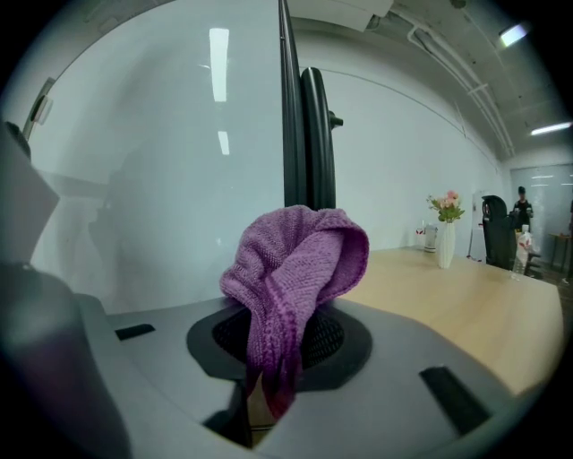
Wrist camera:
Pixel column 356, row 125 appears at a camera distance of 73.3 centimetres.
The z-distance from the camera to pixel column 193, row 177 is 45.4 centimetres.
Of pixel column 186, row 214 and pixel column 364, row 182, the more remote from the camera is pixel column 364, row 182.
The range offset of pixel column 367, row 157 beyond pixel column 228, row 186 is 26.4 centimetres.
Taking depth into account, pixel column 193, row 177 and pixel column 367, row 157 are 98.0 centimetres apart.
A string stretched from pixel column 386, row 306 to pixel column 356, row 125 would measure 103.5 centimetres.
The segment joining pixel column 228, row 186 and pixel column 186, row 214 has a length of 19.9 centimetres.
